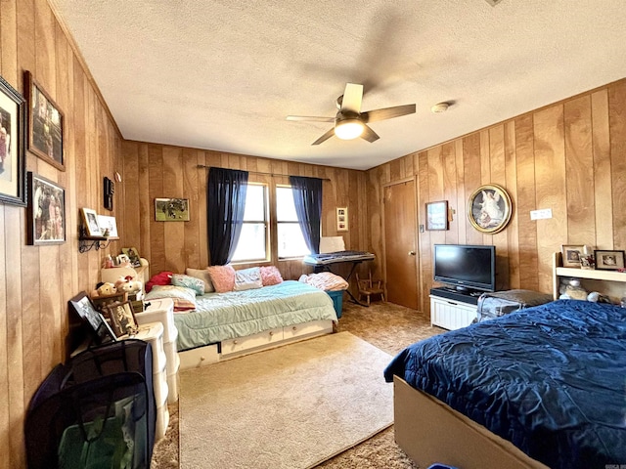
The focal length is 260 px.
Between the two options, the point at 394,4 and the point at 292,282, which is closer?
the point at 394,4

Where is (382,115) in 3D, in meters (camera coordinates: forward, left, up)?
(2.11, -0.57, 0.97)

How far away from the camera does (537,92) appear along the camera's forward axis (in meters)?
2.40

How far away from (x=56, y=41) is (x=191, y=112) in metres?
1.23

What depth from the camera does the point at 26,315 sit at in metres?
1.10

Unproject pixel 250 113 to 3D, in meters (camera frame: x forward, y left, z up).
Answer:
(2.69, 0.65, 1.26)

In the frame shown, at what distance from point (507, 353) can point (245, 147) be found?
3.60 meters

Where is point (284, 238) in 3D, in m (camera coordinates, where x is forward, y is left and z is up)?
(4.53, 0.51, -0.08)

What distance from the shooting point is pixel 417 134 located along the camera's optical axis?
338cm

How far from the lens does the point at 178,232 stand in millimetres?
3660

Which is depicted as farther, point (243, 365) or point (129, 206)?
point (129, 206)

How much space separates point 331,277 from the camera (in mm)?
4070

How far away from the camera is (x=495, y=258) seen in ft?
10.3

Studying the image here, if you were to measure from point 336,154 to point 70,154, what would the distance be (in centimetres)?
329

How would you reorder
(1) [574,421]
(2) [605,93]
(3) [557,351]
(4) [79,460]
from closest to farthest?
(1) [574,421]
(4) [79,460]
(3) [557,351]
(2) [605,93]

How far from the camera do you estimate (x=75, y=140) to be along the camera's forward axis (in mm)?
1725

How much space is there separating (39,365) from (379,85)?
2786mm

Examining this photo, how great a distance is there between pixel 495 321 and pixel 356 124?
72.3 inches

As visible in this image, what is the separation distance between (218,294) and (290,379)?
60.9 inches

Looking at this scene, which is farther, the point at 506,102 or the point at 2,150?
the point at 506,102

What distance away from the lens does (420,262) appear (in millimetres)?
4199

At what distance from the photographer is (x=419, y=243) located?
13.8 feet

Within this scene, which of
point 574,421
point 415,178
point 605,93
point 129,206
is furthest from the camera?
point 415,178
